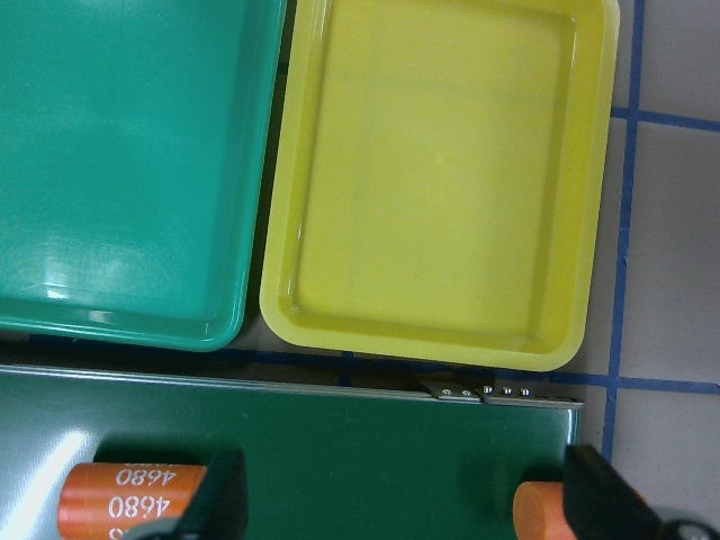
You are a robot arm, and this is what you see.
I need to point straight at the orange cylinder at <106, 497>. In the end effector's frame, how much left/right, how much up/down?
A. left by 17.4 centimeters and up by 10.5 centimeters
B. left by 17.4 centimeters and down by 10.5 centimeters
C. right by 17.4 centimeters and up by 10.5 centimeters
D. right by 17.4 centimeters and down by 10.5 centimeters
B
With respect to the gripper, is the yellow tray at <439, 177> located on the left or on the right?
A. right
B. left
A
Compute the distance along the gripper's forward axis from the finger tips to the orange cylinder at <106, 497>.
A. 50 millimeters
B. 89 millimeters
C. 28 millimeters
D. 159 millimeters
D
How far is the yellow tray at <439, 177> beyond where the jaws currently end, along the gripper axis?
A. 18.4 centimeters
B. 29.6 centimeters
B
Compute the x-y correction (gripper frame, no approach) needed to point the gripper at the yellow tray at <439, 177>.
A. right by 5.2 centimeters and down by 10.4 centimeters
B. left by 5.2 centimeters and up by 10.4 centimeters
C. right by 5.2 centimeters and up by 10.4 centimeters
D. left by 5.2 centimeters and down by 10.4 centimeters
C
